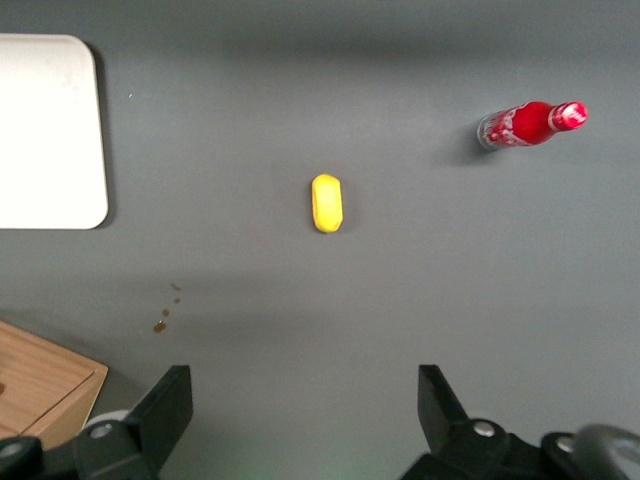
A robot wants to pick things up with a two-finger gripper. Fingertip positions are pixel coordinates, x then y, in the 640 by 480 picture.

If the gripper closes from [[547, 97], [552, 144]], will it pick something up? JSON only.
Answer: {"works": true}

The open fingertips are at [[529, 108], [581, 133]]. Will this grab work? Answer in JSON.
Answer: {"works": true}

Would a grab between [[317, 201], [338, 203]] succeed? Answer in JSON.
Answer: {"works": false, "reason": "too_narrow"}

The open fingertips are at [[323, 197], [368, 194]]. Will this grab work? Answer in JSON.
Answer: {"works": false, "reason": "finger_hits_object"}

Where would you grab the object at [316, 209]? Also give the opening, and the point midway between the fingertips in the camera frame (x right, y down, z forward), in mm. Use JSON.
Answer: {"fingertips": [[306, 204], [347, 201]], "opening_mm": 60, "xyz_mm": [4, -54, 559]}

